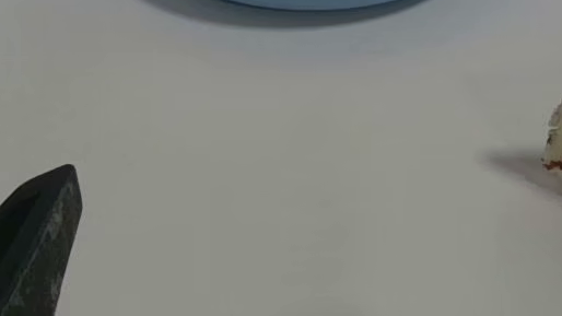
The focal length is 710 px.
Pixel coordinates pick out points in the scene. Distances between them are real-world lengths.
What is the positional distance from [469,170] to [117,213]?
124mm

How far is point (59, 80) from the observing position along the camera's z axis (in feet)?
0.989

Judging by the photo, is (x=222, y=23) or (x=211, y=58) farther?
(x=222, y=23)

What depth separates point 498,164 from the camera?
0.833 ft

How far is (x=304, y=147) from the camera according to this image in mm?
264

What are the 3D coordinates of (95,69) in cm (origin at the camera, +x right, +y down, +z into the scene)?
(-8.0, -3.8, 30.6)

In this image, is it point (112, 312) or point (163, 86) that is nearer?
point (112, 312)

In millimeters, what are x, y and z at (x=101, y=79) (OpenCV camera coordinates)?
(-76, -33, 300)

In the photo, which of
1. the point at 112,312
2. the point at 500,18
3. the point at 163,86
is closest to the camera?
the point at 112,312

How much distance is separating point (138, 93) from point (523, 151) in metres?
0.153

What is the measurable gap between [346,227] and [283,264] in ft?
0.084

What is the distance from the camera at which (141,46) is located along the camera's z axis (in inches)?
12.52

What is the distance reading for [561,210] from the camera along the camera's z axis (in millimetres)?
235

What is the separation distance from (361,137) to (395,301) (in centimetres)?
7.6

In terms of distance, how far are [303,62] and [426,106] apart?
0.190 ft

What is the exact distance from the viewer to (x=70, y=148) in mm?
268

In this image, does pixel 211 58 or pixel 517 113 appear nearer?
pixel 517 113

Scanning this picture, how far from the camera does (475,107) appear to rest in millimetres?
278

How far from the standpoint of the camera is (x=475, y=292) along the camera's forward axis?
0.211 m

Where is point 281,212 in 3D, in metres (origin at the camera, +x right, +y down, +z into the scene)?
(0.000, 0.019, 0.240)

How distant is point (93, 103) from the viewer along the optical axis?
0.947 ft

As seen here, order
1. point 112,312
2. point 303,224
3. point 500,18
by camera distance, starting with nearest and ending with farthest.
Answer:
point 112,312 < point 303,224 < point 500,18

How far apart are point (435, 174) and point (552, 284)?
58 millimetres
